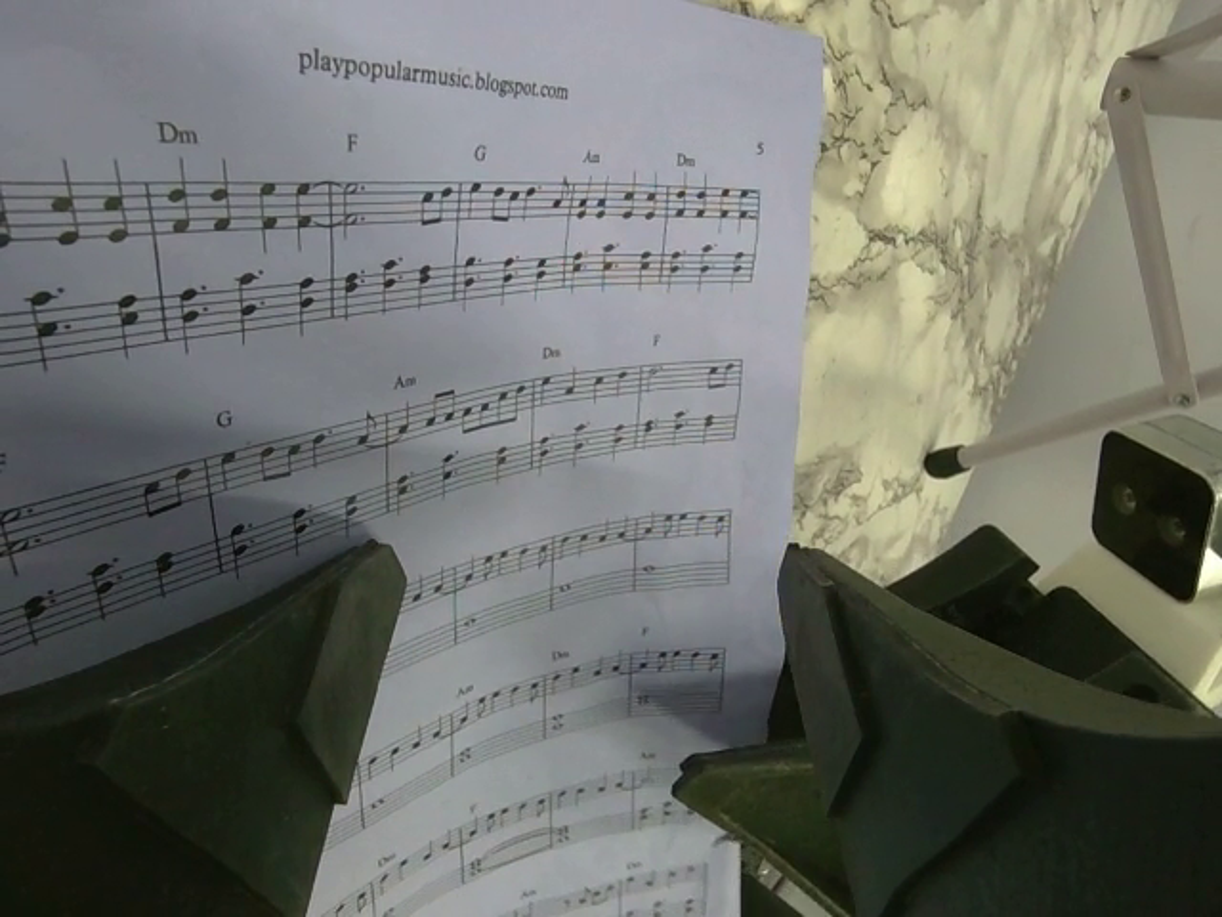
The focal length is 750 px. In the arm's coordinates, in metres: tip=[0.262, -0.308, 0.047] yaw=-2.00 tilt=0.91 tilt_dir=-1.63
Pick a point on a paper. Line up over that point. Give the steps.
Paper: at (430, 277)
Spot straight below the gripper: (478, 503)
Gap right in the image ≈ -0.004 m
Gap up in the image ≈ 0.052 m
Image right, in the arm's axes = (cos(yaw), sin(yaw)) = (cos(-2.00), sin(-2.00)) = (-0.416, -0.909)
Image up, in the arm's axes = (-sin(yaw), cos(yaw)) = (0.909, -0.416)
Move = gap right · image right + gap up · image up = -0.004 · (-0.416, -0.909) + 0.052 · (0.909, -0.416) = (0.049, -0.018) m
Goal = tip + move = (0.262, -0.308) + (0.049, -0.018) = (0.311, -0.326) m
Length of the move = √(0.049² + (-0.018)²) = 0.052 m
Lined up before moving (within 0.02 m)? 0.052 ≥ 0.02, so no
